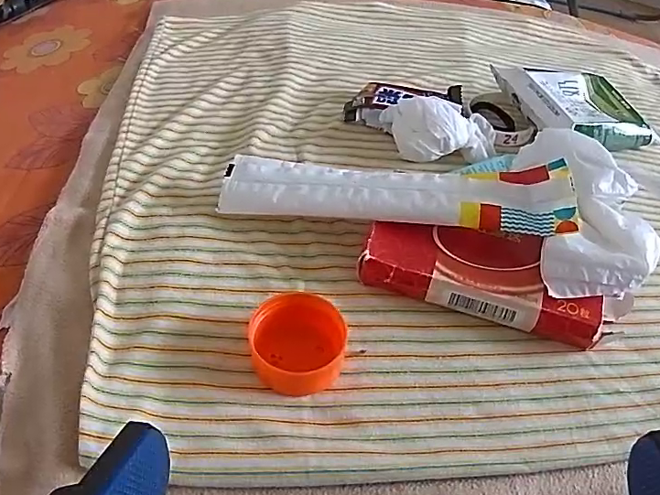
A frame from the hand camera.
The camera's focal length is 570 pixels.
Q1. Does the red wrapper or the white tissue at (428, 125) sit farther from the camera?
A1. the white tissue

